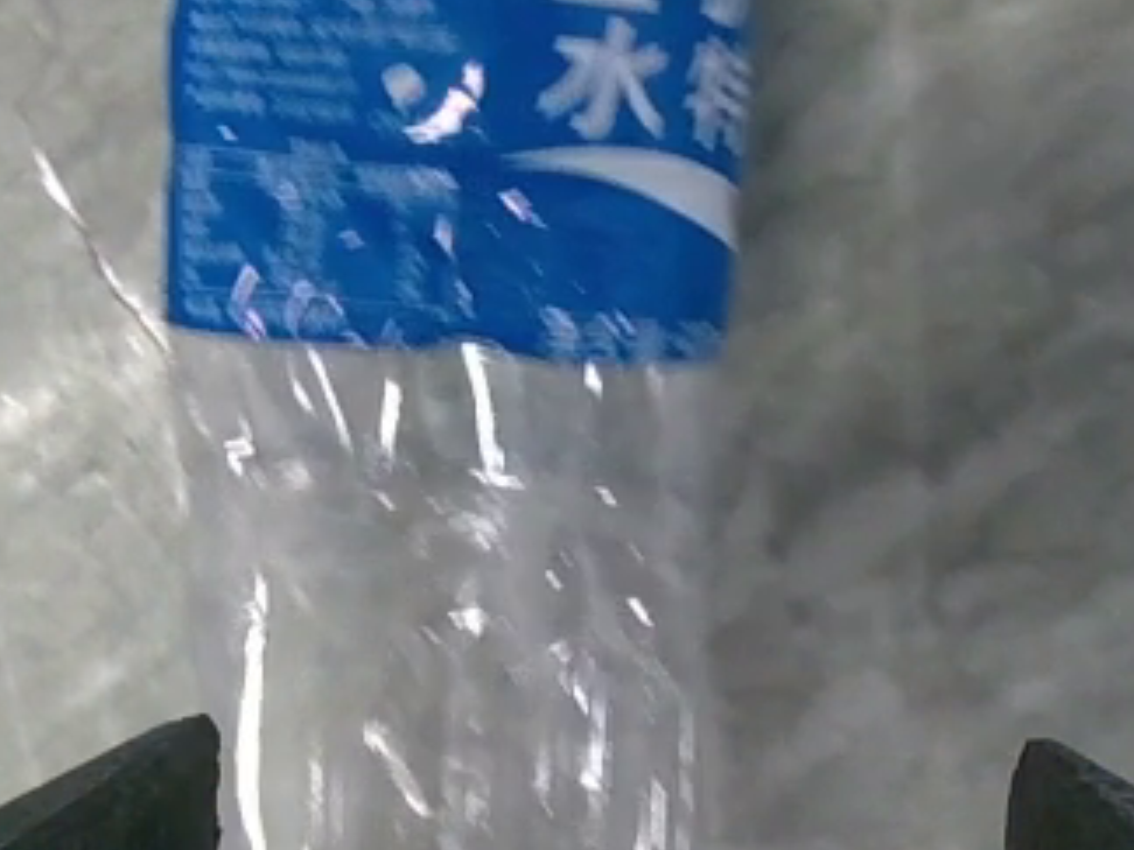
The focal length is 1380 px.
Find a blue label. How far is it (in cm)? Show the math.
Pixel: (456, 82)
Opposite edges: (171, 41), (747, 80)
Size in pixels = √((747 - 171)² + (80 - 41)²) = 577 px
Real size ≈ 6.9 cm
Depth = focal length × real size / size in pixels = 1380 × 6.9 / 577 = 16.5 cm
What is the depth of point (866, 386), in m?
0.213
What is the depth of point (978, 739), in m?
0.228
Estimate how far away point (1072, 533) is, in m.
0.219
